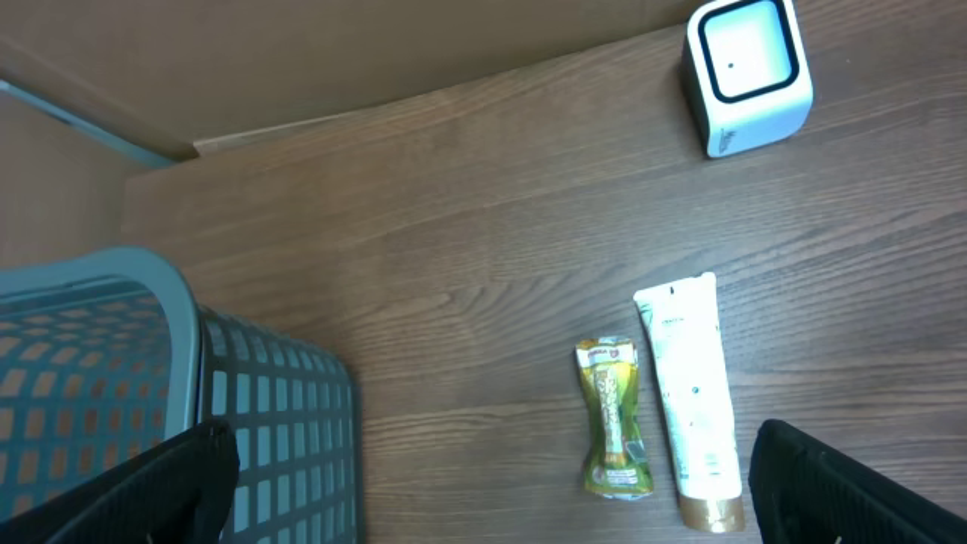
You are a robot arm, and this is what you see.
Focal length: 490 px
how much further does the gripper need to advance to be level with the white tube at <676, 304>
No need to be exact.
12 in
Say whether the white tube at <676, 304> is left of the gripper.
No
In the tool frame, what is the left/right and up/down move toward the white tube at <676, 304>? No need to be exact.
Right: 7 in / down: 6 in
